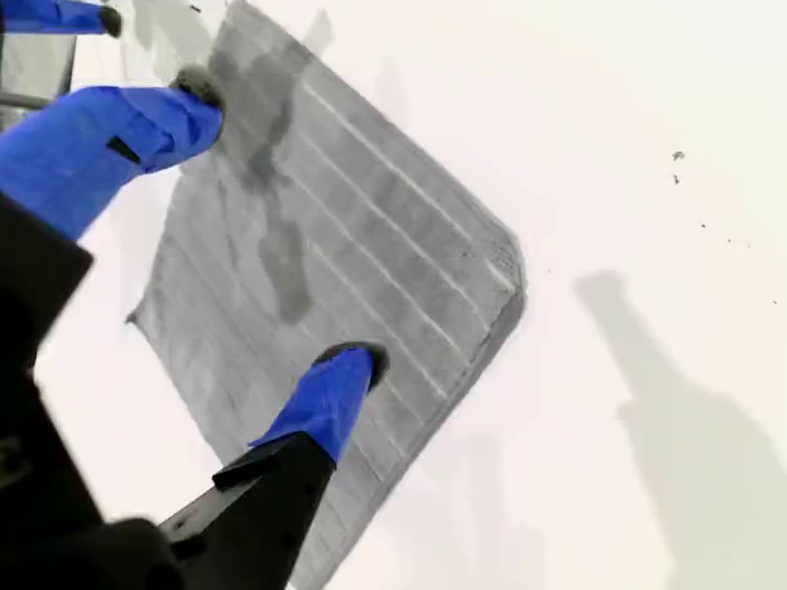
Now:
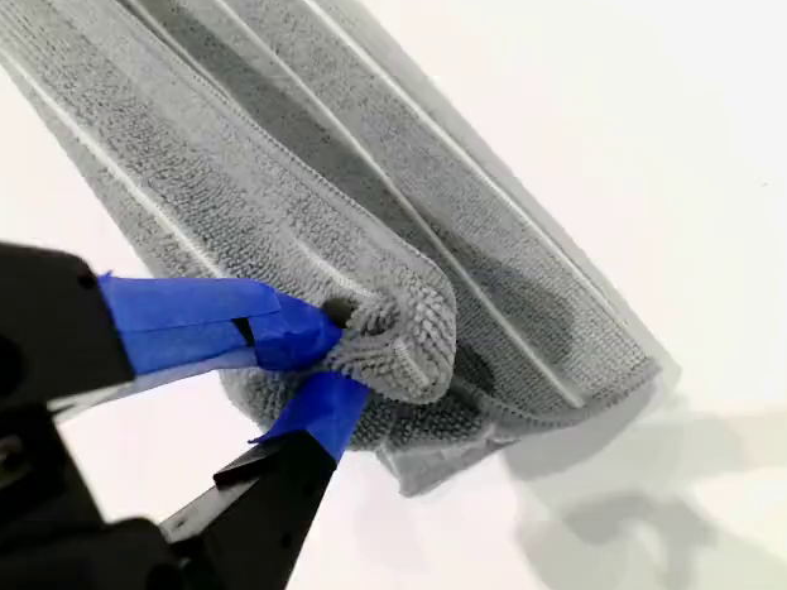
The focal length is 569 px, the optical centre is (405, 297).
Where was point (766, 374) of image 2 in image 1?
[612, 425]
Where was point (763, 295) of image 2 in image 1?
[603, 370]
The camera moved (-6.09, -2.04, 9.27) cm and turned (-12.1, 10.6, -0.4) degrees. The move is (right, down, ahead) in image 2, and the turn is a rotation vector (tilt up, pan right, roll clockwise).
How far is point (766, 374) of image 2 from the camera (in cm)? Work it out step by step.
In image 1: (612, 425)
Lens distortion: small
Without the rotation = (612, 425) rotated by (12.1, -10.6, 0.4) degrees = (495, 300)
Shift in x = 495 - 766 = -271 px
Pixels from centre = 495 - 405 = 90 px
Depth = (focal length · move right - pixels from centre · move ahead) / shift = (569 · (-6.09) - 90 · 9.27) / (-271) = (-3465.21 - 834.3) / (-271) = -4299.51 / (-271) = 15.9 cm
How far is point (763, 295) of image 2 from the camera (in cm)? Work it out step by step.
In image 1: (603, 370)
Lens distortion: small
Without the rotation = (603, 370) rotated by (12.1, -10.6, 0.4) degrees = (490, 249)
Shift in x = 490 - 763 = -273 px
Pixels from centre = 490 - 405 = 85 px
Depth = (focal length · move right - pixels from centre · move ahead) / shift = (569 · (-6.09) - 85 · 9.27) / (-273) = (-3465.21 - 787.95) / (-273) = -4253.16 / (-273) = 15.6 cm
